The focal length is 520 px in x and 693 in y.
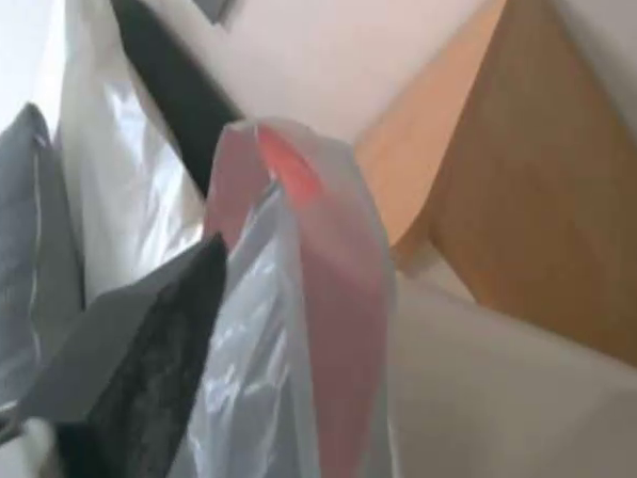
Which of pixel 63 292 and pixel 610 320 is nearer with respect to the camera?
pixel 610 320

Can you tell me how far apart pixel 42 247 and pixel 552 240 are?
665 millimetres

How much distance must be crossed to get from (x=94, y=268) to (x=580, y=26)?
2.348 ft

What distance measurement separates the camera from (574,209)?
457 millimetres

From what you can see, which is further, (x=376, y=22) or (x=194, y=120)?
(x=194, y=120)

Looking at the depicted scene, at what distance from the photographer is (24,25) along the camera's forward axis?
1.012m

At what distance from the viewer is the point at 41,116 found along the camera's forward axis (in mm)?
797

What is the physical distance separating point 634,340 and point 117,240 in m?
0.695

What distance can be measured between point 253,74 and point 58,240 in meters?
0.331

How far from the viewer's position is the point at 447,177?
0.369 m

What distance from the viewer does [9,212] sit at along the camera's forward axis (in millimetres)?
754

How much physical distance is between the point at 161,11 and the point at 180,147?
16.4 centimetres

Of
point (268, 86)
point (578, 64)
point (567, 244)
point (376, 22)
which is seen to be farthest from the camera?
point (268, 86)

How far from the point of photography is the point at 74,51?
802mm

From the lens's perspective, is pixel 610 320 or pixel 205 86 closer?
pixel 610 320

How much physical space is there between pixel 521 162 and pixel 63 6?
0.678 metres

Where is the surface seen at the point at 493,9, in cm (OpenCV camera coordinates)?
(18.3, -18.1, 52.1)

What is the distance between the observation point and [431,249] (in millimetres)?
346

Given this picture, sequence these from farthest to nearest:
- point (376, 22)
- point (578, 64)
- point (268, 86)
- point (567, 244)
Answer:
point (268, 86) → point (376, 22) → point (578, 64) → point (567, 244)

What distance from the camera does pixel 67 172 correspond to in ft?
2.689

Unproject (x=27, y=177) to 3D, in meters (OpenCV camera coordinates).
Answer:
(-0.398, -0.064, 0.772)

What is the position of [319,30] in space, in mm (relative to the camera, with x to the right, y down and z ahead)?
(3, -219, 726)

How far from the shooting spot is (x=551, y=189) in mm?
444
